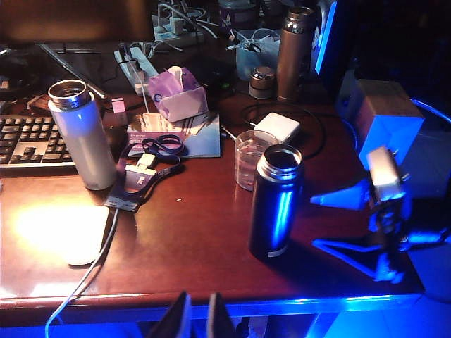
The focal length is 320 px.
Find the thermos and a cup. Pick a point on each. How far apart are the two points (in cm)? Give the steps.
Thermos: pixel (275, 201), depth ≈ 40.9 cm
Cup: pixel (251, 159), depth ≈ 56.3 cm
Difference in the image plane ≈ 6.2 cm
Depth difference = 56.3 - 40.9 = 15.4 cm
Distance = sqrt(difference in the image plane^2 + depth difference^2) = sqrt(6.2^2 + 15.4^2) = 16.6 cm
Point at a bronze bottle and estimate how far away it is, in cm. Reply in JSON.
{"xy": [294, 44], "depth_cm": 73.8}
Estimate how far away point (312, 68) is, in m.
0.973
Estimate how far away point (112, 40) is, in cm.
77.1
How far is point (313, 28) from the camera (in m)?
0.731
